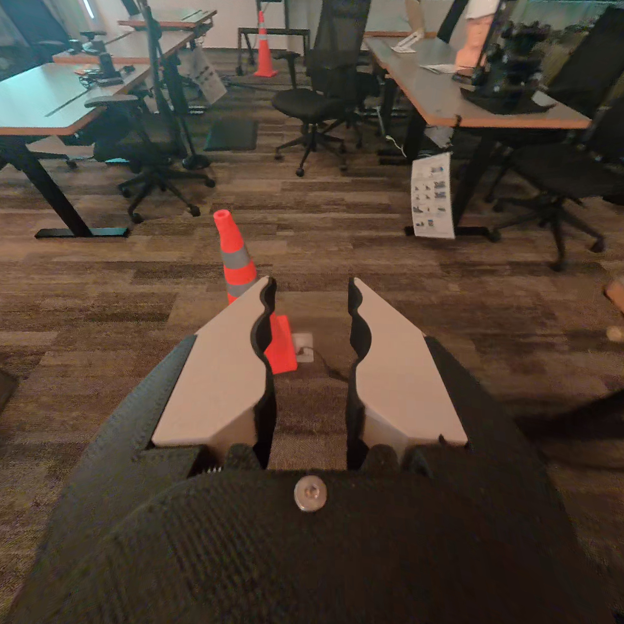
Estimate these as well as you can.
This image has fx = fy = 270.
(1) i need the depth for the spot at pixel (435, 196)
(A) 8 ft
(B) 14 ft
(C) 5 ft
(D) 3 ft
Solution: (C) 5 ft
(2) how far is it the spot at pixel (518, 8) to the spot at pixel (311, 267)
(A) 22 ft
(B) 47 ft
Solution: (A) 22 ft
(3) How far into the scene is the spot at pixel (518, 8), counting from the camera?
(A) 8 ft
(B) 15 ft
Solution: (B) 15 ft
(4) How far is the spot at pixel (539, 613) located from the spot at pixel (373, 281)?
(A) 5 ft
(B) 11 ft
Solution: (A) 5 ft
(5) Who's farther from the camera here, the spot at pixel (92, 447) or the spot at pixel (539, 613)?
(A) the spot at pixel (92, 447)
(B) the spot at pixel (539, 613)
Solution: (A) the spot at pixel (92, 447)
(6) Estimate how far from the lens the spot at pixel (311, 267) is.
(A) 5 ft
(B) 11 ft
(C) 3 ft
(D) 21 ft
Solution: (A) 5 ft
